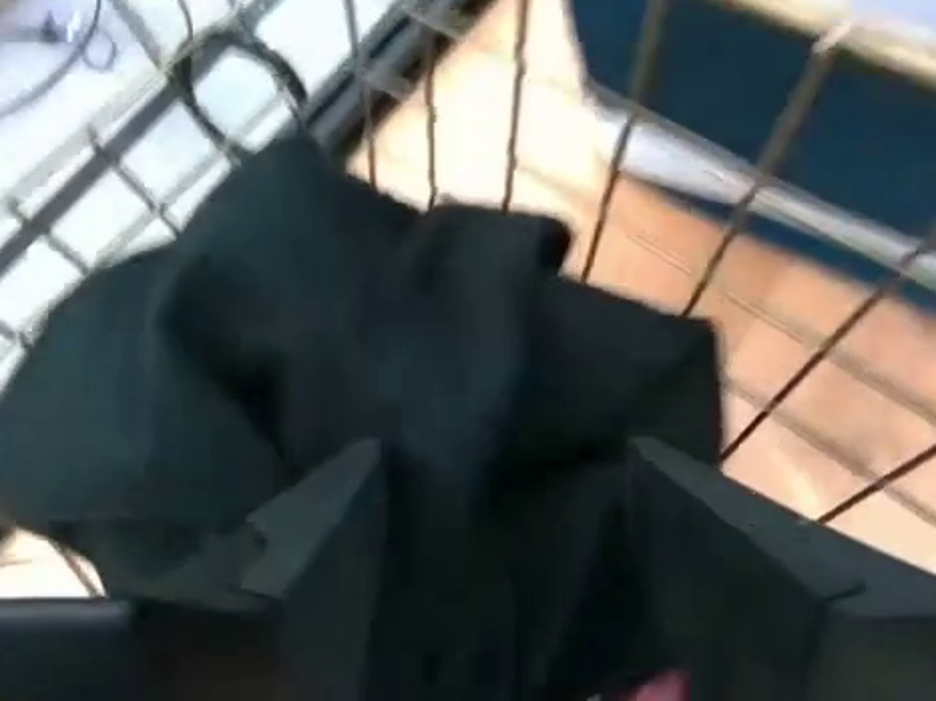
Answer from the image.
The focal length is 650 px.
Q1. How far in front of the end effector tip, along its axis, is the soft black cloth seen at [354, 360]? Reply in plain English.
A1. Depth-wise, along the approach, the soft black cloth seen at [354, 360] lies in front of the fingers by 0.8 inches.

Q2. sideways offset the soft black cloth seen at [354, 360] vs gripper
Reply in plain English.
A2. Seen from the wrist camera, the soft black cloth seen at [354, 360] is offset from the fingertips by 1.0 inches to the left.

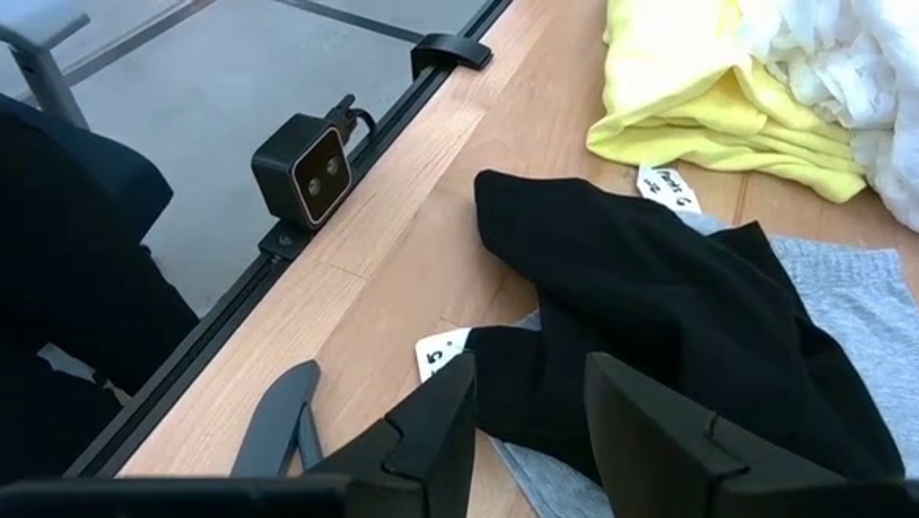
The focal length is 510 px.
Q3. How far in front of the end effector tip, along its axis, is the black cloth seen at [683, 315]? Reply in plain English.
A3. Depth-wise, along the approach, the black cloth seen at [683, 315] lies in front of the fingers by 4.2 inches.

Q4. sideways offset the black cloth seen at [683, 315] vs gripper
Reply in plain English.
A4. Seen from the wrist camera, the black cloth seen at [683, 315] is offset from the fingertips by 3.1 inches to the right.

